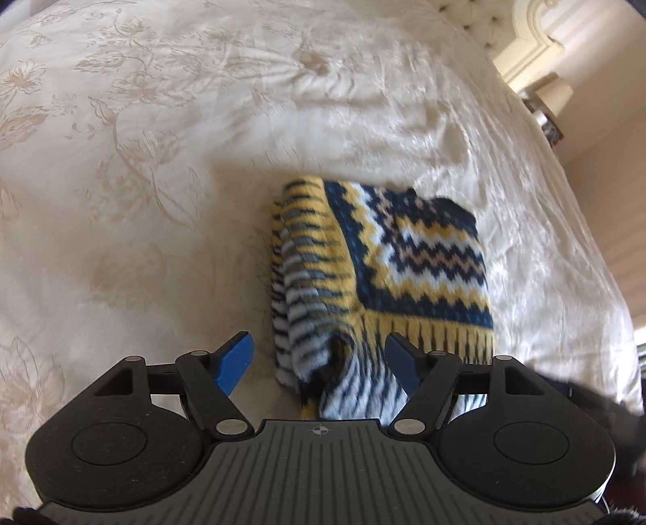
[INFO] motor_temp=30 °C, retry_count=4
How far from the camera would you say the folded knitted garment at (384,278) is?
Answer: ~0.220 m
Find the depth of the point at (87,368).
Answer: ~0.134 m
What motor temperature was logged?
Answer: 30 °C
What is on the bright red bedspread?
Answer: The bedspread is cream, not red; a folded knitted item is on it.
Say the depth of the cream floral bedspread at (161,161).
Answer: ~0.201 m
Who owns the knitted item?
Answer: The photo can't tell us who owns it.
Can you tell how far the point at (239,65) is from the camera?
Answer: ~0.284 m
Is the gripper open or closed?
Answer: The gripper is open, with its two fingers apart.
